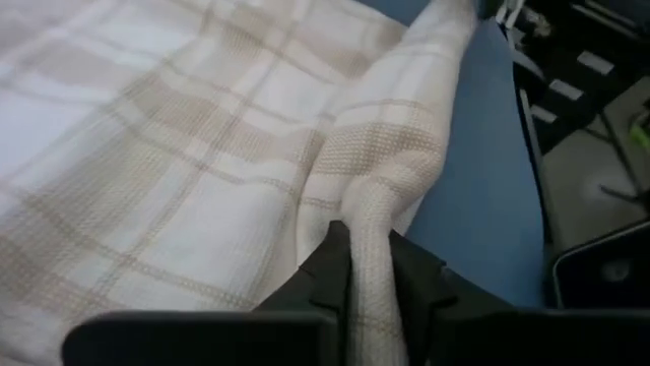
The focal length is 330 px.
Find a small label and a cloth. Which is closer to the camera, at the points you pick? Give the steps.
Small label: pixel (590, 60), depth ~ 43.9 cm
Cloth: pixel (219, 123), depth ~ 15.3 cm
Depths: 15.3 < 43.9
Closer to the camera: cloth
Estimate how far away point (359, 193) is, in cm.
11.2
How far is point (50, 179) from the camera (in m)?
0.117
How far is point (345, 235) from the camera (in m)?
0.094
